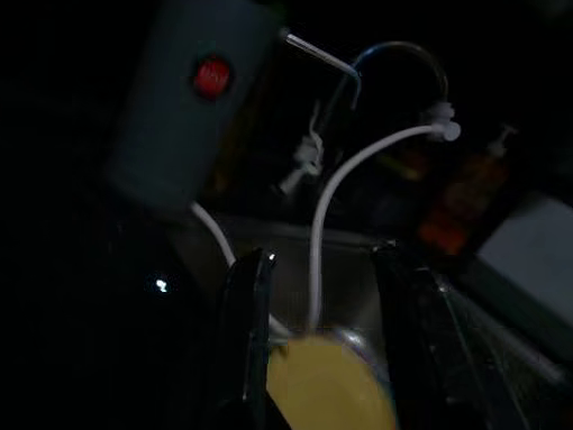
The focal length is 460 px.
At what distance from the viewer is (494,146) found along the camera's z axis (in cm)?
81.2

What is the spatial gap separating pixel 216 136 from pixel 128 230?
129mm

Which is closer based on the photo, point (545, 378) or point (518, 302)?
point (545, 378)

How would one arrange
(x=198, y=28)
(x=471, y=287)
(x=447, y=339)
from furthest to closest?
(x=471, y=287) → (x=198, y=28) → (x=447, y=339)

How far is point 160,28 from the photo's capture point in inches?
16.10

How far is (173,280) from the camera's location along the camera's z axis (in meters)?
0.384

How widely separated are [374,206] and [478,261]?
288 millimetres

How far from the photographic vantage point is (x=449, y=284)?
0.769 m

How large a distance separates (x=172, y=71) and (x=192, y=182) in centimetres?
12.0

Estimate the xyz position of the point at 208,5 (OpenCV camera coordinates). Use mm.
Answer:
(-70, -190, 401)

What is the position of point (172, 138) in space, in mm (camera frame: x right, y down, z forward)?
(-113, -76, 449)

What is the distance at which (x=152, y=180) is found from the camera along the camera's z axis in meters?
0.463

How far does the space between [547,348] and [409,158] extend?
0.380 metres

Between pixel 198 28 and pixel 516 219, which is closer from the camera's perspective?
pixel 198 28

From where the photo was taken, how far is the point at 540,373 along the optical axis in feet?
2.152

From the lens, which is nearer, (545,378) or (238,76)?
(238,76)

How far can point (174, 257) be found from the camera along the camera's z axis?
0.414 metres

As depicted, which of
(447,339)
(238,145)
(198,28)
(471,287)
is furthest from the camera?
(471,287)

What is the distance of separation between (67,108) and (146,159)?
0.425 ft

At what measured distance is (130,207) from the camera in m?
0.463

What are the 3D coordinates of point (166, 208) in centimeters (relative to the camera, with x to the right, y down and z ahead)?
(-12.9, -0.8, 48.9)

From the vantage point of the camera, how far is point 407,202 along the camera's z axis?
84.5 centimetres
